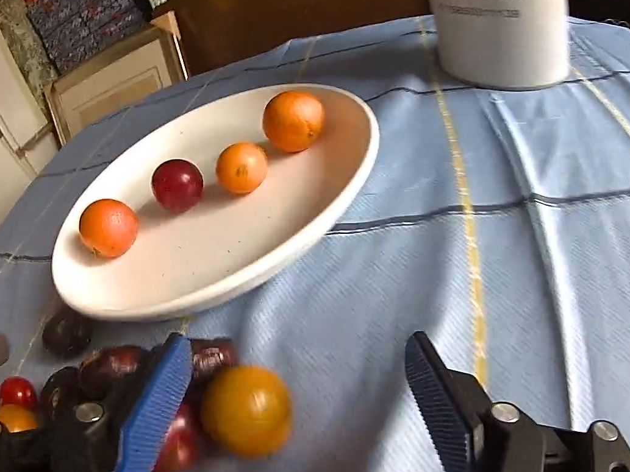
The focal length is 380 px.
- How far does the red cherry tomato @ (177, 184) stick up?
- 4.3 centimetres
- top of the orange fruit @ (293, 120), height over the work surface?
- 4.9 centimetres
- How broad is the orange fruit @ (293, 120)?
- 4.7 centimetres
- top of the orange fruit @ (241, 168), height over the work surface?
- 4.1 centimetres
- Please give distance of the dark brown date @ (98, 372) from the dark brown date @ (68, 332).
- 8.5 centimetres
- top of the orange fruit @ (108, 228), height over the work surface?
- 5.1 centimetres
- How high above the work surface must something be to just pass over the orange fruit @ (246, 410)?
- 3.4 centimetres
